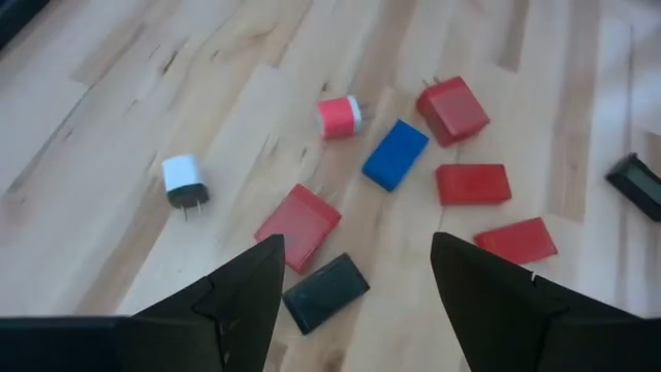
Counting objects from the left edge of the photo, would the white plug located at column 186, row 181 be counted before the red-and-white plug located at column 339, row 117?
Yes
Which direction, left or right, is a sideways-moving arm going if it passes over the black rectangle located at column 325, row 292 before the white plug located at column 186, row 181?
Left
If you crop this photo a little at a time from the bottom edge, which of the red-and-white plug located at column 339, row 117 or the white plug located at column 186, row 181 gets cut off first?
The white plug
